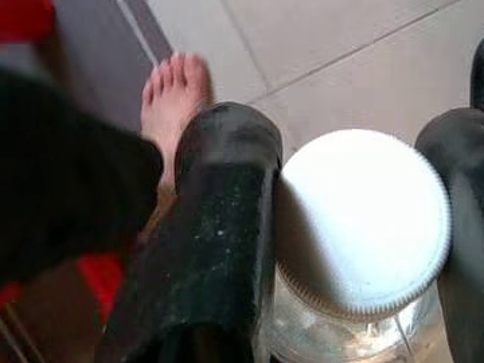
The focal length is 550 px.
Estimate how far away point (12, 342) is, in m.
0.837
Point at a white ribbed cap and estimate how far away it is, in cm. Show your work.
Position in the image: (360, 226)
Edge pixels: (363, 131), (363, 319)
Apparent span = 319 - 131 = 188 px
Physical span ~ 2.7 cm
Distance = focal length * physical span / apparent span = 550 * 2.7 / 188 = 7.9 cm
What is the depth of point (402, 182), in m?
0.080
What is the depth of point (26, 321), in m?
0.832
